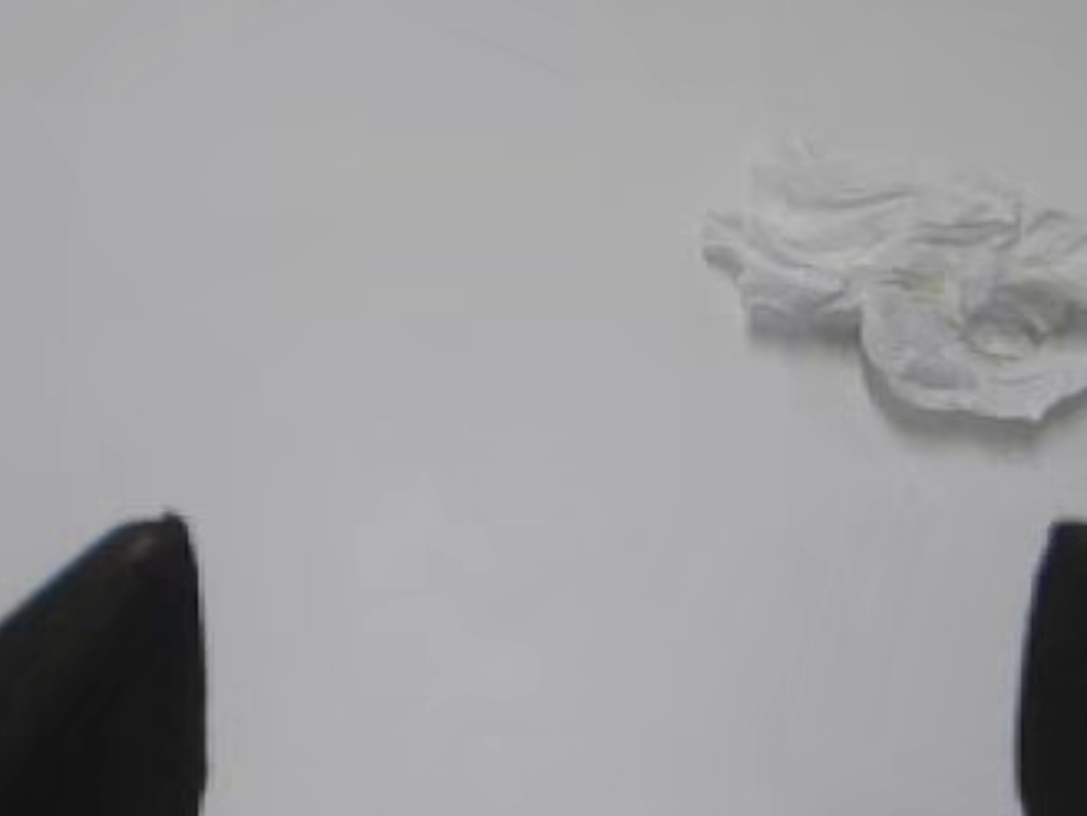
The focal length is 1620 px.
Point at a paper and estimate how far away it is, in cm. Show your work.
Location: (989, 302)
Edge pixels: (931, 411), (990, 184)
Size in the image = √((990 − 931)² + (411 − 184)²) = 235 px
Actual size ≈ 5.6 cm
Distance from the camera = focal length × actual size / size in the image = 1620 × 5.6 / 235 = 38.6 cm
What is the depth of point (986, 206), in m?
0.380
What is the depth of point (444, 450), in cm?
38.2
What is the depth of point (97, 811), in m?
0.097
